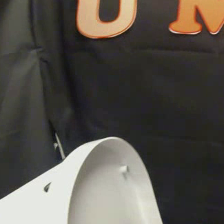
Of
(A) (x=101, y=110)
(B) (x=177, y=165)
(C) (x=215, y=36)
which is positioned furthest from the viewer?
(A) (x=101, y=110)

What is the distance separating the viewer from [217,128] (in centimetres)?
85.7

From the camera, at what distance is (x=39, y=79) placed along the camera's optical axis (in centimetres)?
111.9

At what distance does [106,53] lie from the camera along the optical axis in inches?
40.05

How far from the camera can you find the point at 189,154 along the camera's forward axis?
0.921 metres

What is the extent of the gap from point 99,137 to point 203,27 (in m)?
0.752

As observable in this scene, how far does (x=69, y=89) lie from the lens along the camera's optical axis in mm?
1160

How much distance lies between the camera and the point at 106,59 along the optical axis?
3.345ft

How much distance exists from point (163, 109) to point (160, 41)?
0.344 meters

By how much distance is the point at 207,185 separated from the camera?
0.904 metres

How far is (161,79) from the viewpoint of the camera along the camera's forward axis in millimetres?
929

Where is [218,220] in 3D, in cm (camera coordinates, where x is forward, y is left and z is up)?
(89.8, -50.9, -60.7)

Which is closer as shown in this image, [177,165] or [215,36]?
[215,36]

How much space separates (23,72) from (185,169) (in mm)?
949

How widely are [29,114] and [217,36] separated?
0.930 m

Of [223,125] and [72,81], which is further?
[72,81]

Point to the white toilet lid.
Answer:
[116,199]

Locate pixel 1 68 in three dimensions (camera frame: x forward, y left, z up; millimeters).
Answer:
(986, 539, 255)
